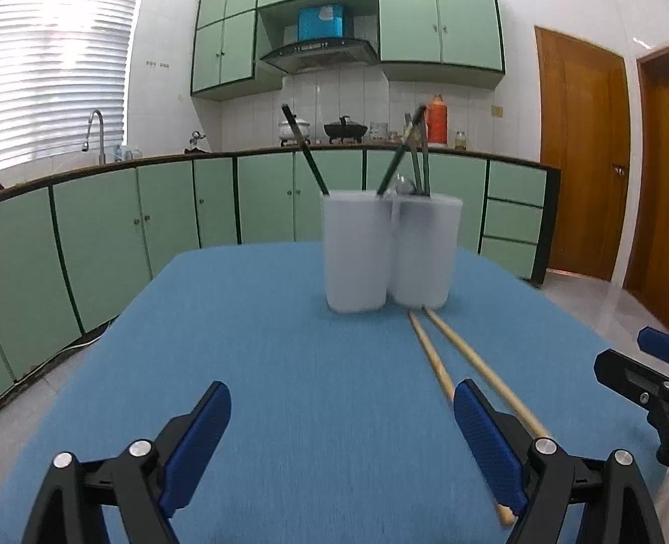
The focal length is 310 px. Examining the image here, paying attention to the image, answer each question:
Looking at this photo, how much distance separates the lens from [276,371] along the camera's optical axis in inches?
9.12

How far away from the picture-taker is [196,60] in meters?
1.94

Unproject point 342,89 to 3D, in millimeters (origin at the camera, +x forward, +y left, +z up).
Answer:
(2129, -56, 1441)

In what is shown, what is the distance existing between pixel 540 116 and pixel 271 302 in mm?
2426

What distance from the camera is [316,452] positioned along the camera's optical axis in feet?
0.52

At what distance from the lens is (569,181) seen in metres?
1.79

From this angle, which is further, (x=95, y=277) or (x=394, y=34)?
(x=394, y=34)

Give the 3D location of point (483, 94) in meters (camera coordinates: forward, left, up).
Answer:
(1.808, -1.077, 1.338)

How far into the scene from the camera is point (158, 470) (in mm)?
59

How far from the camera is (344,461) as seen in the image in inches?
5.97

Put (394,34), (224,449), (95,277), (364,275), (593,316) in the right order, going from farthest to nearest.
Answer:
(394,34) → (593,316) → (95,277) → (364,275) → (224,449)

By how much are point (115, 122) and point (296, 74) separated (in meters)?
1.47

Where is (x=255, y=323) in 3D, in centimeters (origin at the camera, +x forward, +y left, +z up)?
(30.4, 8.0, -5.1)

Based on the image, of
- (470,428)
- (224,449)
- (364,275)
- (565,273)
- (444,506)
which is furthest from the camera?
(565,273)

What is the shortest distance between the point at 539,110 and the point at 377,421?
8.205ft

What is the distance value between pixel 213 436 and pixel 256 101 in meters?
2.84

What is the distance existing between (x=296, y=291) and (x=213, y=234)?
1758mm

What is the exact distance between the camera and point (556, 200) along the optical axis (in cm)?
144.4

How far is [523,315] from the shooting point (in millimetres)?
315

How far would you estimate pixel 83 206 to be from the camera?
1.00 metres

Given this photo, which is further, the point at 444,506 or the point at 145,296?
the point at 145,296

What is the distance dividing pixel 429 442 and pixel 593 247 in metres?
2.69

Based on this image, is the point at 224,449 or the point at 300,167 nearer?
the point at 224,449
